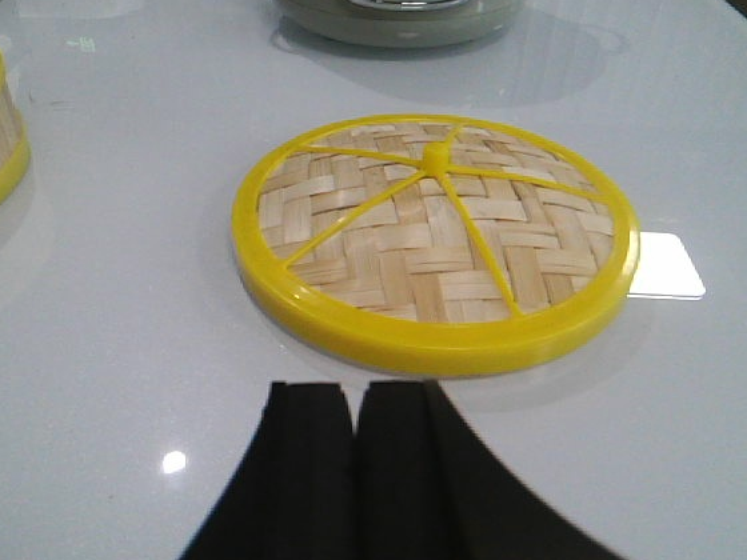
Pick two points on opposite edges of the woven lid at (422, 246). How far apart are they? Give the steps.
Physical span: about 20.6 cm
Edges: (236, 246), (636, 246)
Span in pixels = 636 - 236 = 400 px
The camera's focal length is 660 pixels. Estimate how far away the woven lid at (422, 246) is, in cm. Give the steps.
Depth = focal length * physical span / span in pixels = 660 * 20.6 / 400 = 34.0 cm
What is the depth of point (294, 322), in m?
0.309
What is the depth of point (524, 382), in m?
0.294
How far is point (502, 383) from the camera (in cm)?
29.4
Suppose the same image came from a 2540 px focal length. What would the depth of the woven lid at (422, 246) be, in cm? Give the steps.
Depth = focal length * physical span / span in pixels = 2540 * 20.6 / 400 = 130.8 cm
